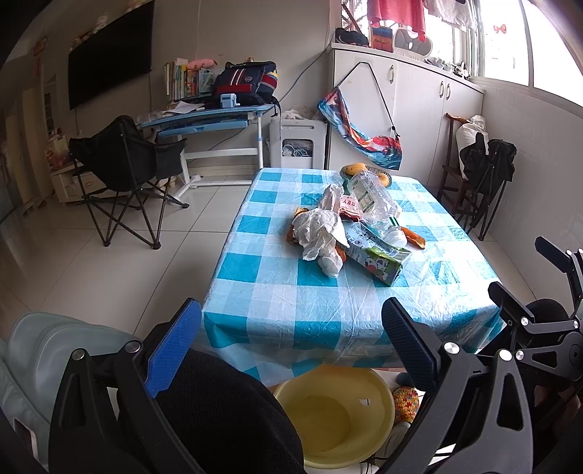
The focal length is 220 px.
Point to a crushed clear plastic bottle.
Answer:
[372, 197]

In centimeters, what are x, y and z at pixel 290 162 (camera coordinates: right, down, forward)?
(0.2, -48.8, 142.0)

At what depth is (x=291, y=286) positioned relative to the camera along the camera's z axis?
11.53 inches

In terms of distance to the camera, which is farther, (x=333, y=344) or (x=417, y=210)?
(x=417, y=210)

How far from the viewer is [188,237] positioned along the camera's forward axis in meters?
1.078

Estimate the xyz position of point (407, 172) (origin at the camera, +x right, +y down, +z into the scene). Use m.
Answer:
(0.841, -0.460, 1.408)

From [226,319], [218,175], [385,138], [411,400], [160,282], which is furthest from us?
[218,175]

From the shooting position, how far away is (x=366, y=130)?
1.253m

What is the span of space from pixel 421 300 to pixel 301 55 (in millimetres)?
1597

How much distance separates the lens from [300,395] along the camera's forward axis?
0.461 meters

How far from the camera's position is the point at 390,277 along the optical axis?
0.281m

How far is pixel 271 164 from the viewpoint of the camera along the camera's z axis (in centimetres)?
143.8

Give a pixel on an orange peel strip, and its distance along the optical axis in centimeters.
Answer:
(414,237), 36.3 centimeters

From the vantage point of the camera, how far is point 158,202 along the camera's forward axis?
4.501 feet

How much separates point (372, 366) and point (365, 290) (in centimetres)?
16.6

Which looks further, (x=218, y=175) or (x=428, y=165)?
(x=218, y=175)

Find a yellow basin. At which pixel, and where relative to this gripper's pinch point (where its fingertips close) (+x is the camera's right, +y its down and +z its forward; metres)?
(335, 419), offset (0.119, 0.443, 0.301)

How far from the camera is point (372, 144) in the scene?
1.253 m

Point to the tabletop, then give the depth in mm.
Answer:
(328, 314), 254 mm

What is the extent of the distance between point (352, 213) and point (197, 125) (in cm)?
110.4

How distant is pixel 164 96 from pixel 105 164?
94.5 centimetres
